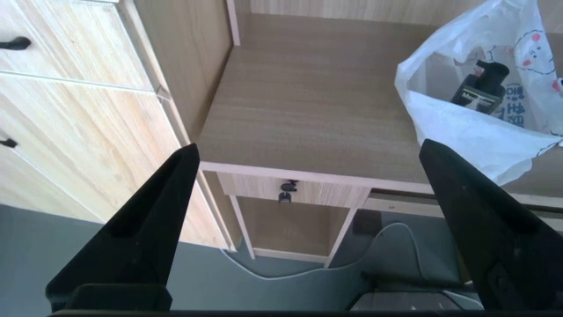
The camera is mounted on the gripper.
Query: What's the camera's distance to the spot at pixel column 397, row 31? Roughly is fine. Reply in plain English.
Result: That's 71 cm.
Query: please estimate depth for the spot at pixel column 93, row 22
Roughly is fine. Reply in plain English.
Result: I'd say 34 cm.
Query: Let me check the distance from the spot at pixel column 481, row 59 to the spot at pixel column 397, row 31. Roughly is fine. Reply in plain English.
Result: Straight line: 21 cm.
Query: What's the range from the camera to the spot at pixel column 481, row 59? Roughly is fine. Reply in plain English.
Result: Roughly 57 cm.
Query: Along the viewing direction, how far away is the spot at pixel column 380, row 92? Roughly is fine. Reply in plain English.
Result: I'd estimate 58 cm.
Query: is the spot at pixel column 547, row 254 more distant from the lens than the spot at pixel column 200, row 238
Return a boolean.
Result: False
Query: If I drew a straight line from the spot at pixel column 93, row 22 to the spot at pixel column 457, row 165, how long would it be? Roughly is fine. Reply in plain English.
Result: Best guess: 41 cm.
